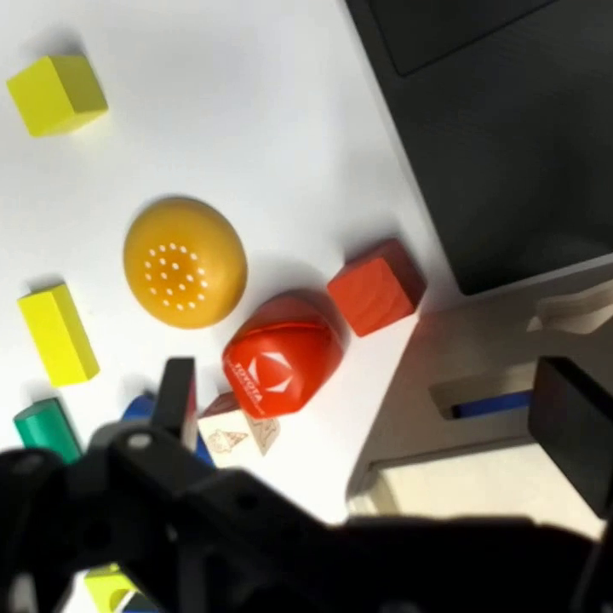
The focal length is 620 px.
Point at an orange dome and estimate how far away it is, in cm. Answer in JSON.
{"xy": [186, 263], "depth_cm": 30.2}
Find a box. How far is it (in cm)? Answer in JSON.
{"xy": [479, 340], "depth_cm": 22.3}
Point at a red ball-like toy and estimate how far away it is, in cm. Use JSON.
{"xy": [283, 358], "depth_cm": 26.9}
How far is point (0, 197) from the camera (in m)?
0.359
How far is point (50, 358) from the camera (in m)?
0.368
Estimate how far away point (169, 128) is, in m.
0.300
